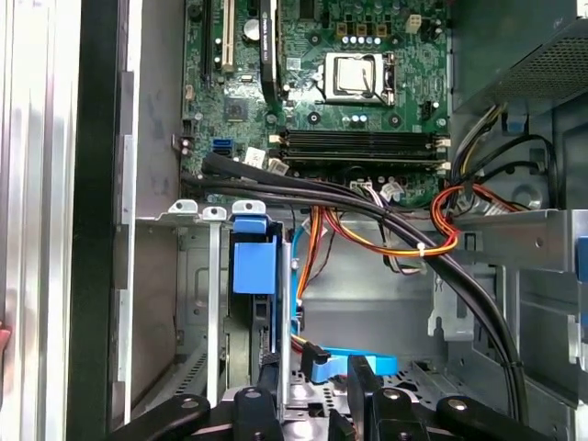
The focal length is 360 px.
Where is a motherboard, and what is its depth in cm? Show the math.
Position in the image: (325, 89)
Edges: (183, 99), (447, 99)
Size in pixels = 447 - 183 = 264 px
Actual size: about 24.6 cm
Distance from the camera = focal length * actual size / size in pixels = 360 * 24.6 / 264 = 33.5 cm
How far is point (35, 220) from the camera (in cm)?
34.3
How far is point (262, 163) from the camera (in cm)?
26.5
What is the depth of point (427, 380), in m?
0.300
